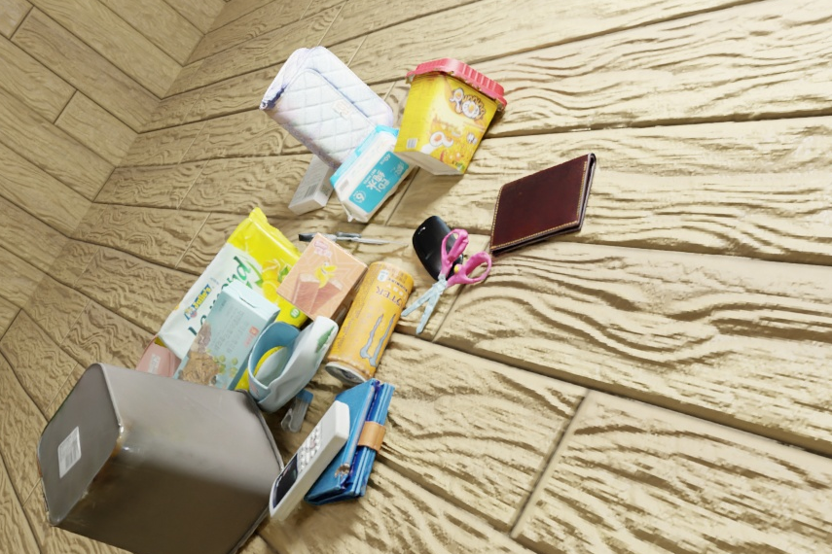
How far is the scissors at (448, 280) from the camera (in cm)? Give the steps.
Opposite edges: (404, 317), (479, 251)
Physical size across the line of sight ≈ 11.4 cm
Size in pixels = sqrt((479 - 404)^2 + (317 - 251)^2) = 100 px
Focal length ≈ 890 px
Depth = focal length * physical size / size in pixels = 890 * 11.4 / 100 = 101.5 cm
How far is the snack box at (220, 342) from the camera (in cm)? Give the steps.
Opposite edges: (256, 290), (203, 384)
Physical size across the line of sight ≈ 14.5 cm
Size in pixels = sqrt((256 - 203)^2 + (384 - 290)^2) = 108 px
Depth = focal length * physical size / size in pixels = 890 * 14.5 / 108 = 119.5 cm
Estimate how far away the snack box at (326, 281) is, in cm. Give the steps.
Opposite edges: (345, 249), (301, 312)
Physical size across the line of sight ≈ 9.8 cm
Size in pixels = sqrt((345 - 301)^2 + (312 - 249)^2) = 77 px
Depth = focal length * physical size / size in pixels = 890 * 9.8 / 77 = 113.3 cm
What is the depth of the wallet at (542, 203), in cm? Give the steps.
Opposite edges: (490, 250), (596, 156)
Physical size across the line of sight ≈ 15.3 cm
Size in pixels = sqrt((596 - 490)^2 + (250 - 156)^2) = 142 px
Depth = focal length * physical size / size in pixels = 890 * 15.3 / 142 = 95.9 cm
